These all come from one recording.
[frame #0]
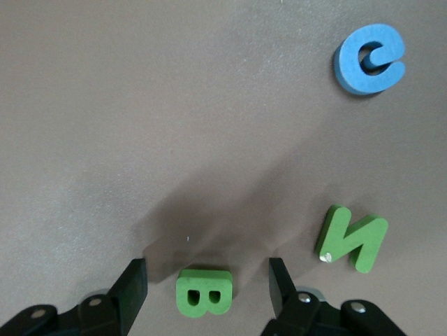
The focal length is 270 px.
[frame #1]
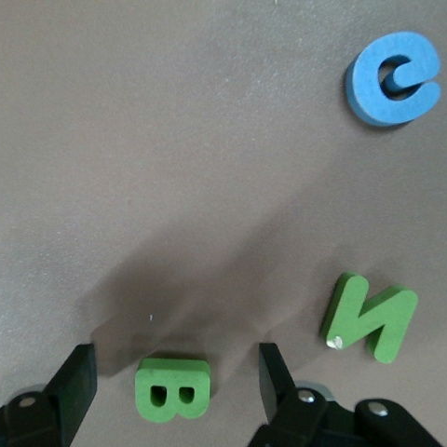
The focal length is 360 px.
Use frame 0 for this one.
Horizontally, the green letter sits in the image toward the right.
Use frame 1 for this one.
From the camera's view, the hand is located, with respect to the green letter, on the left.
